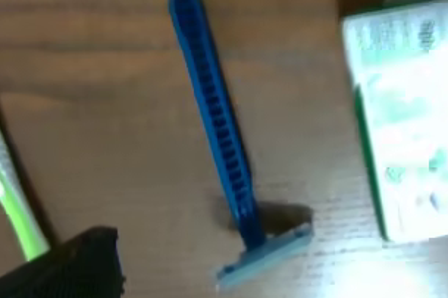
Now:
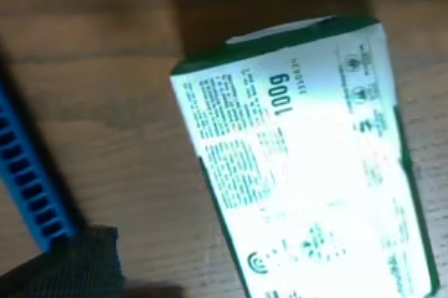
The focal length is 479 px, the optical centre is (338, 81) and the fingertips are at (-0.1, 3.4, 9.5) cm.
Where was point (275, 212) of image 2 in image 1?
[411, 133]
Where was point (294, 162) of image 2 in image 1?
[432, 92]
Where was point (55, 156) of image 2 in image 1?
[231, 90]
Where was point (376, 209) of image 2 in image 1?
out of view
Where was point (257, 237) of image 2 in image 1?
[394, 154]
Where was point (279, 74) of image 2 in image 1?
[428, 22]
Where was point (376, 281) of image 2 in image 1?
out of view
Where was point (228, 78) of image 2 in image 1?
[389, 22]
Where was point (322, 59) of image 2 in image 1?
out of view
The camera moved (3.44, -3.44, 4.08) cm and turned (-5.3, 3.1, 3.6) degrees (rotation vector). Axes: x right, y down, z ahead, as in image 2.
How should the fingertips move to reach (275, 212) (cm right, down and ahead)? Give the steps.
In image 1: (411, 133)
Lens distortion: small
With the camera's turn undone = (411, 133) rotated by (5.3, -3.1, -3.6) degrees = (386, 84)
Disparity in y = 84 - 212 = -128 px
Pixels from centre = 84 - 81 = 3 px
Depth = (focal length * move down - pixels from centre * move ahead) / disparity = (479 * (-3.44) - 3 * 4.08) / (-128) = (-1647.76 - 12.24) / (-128) = -1660 / (-128) = 13.0 cm
Right of the camera = (x - centre x) * depth / focal length = (275 - 338) * 13.0 / 479 = -1.7 cm
Down from the camera = (y - centre y) * depth / focal length = (212 - 81) * 13.0 / 479 = 3.6 cm
From the fingertips = (right, down, depth) - fingertips = (-1.7, 3.6, 13.0) - (-0.1, 3.4, 9.5) = (-1.6, 0.2, 3.5) cm
Between the fingers? no
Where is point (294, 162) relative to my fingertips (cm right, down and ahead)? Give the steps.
In image 1: (432, 92)
Lens distortion: small
With the camera's turn undone = (432, 92) rotated by (5.3, -3.1, -3.6) degrees = (405, 43)
Disparity in y = 43 - 162 = -119 px
Pixels from centre = 43 - 81 = -38 px
Depth = (focal length * move down - pixels from centre * move ahead) / disparity = (479 * (-3.44) - (-38) * 4.08) / (-119) = (-1647.76 - (-155.04)) / (-119) = -1492.72 / (-119) = 12.5 cm
Right of the camera = (x - centre x) * depth / focal length = (294 - 338) * 12.5 / 479 = -1.1 cm
Down from the camera = (y - centre y) * depth / focal length = (162 - 81) * 12.5 / 479 = 2.1 cm
From the fingertips = (right, down, depth) - fingertips = (-1.1, 2.1, 12.5) - (-0.1, 3.4, 9.5) = (-1.0, -1.3, 3.0) cm
Between the fingers? no
